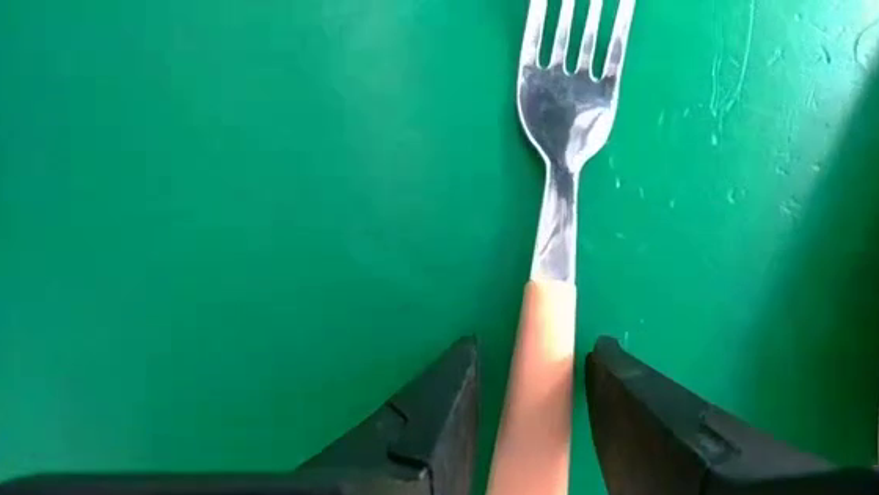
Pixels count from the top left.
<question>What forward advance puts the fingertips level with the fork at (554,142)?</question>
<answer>About 13 millimetres.</answer>
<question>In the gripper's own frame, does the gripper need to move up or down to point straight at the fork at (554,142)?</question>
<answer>Up.</answer>
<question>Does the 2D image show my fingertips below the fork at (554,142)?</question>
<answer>Yes.</answer>
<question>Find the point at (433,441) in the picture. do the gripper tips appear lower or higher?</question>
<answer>Higher.</answer>
